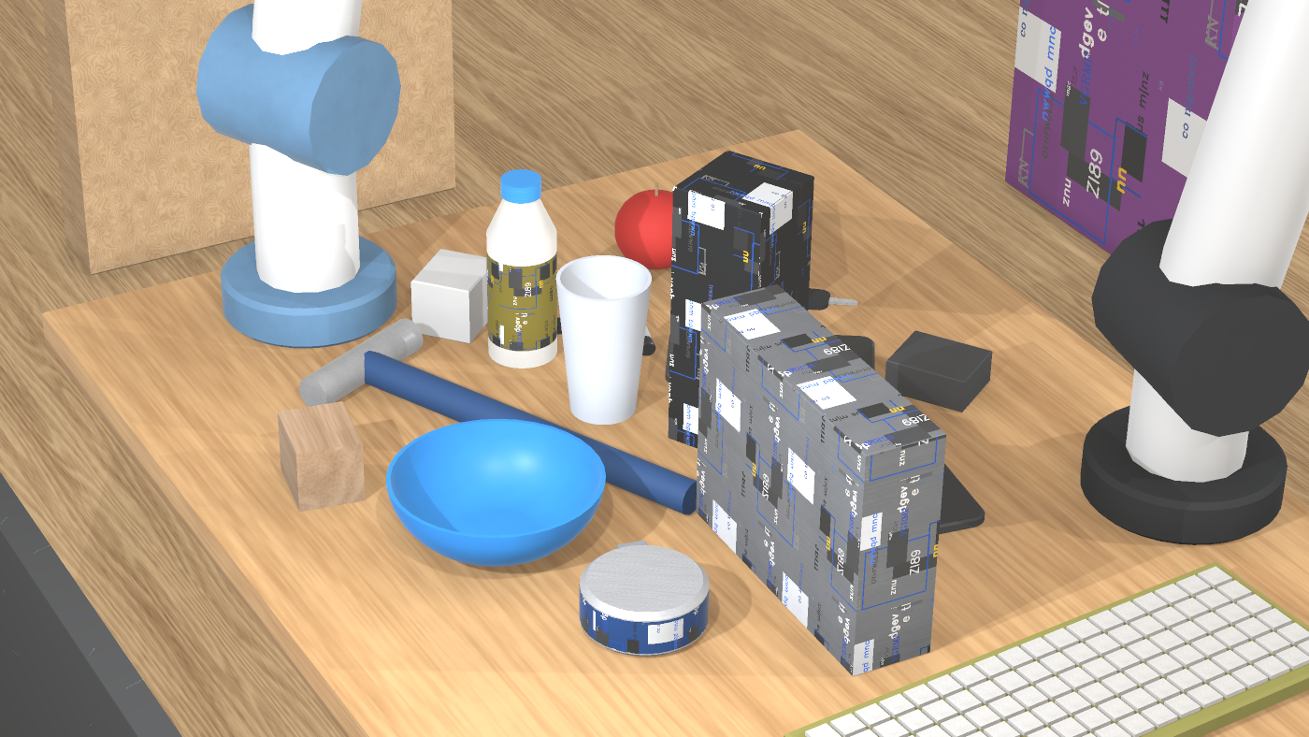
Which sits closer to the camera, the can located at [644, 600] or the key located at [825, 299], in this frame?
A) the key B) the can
B) the can
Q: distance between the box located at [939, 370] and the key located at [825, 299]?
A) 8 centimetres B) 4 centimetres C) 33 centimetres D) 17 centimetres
D) 17 centimetres
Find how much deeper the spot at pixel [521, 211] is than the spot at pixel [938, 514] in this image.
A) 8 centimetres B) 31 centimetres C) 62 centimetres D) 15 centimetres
B) 31 centimetres
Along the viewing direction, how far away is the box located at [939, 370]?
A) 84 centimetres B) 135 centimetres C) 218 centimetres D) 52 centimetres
C) 218 centimetres
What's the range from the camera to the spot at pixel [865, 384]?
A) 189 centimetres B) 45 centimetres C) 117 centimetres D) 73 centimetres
A) 189 centimetres
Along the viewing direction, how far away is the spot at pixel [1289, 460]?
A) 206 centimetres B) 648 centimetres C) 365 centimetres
C) 365 centimetres
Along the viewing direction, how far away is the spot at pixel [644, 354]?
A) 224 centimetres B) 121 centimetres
A) 224 centimetres
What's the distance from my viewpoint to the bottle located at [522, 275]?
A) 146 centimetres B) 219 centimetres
B) 219 centimetres
